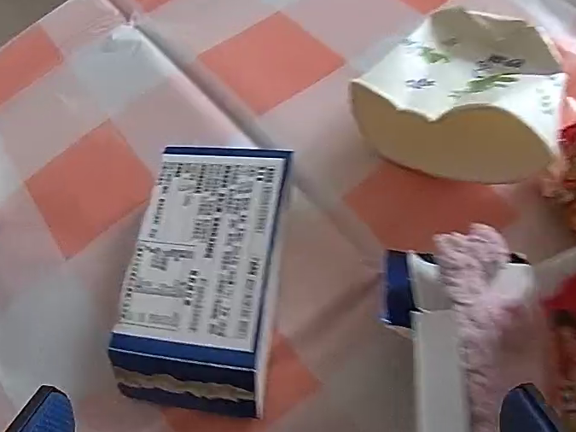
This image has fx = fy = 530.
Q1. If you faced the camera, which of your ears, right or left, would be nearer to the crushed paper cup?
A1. left

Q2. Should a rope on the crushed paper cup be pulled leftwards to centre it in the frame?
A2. yes

